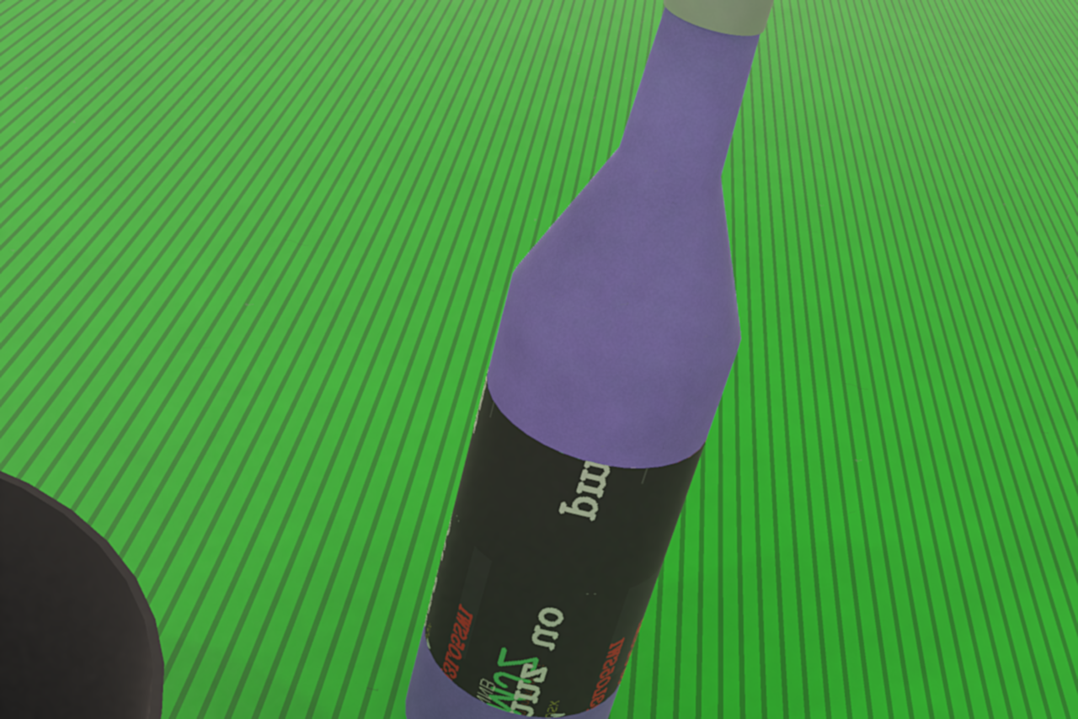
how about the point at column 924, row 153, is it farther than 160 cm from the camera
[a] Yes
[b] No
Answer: b
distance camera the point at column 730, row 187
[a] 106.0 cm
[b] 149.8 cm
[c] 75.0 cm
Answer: a
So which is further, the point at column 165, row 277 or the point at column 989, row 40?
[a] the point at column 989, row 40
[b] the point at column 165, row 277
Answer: a
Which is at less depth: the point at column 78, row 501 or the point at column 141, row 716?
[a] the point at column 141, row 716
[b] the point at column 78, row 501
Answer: a
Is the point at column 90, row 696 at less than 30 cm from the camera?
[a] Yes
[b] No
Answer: b
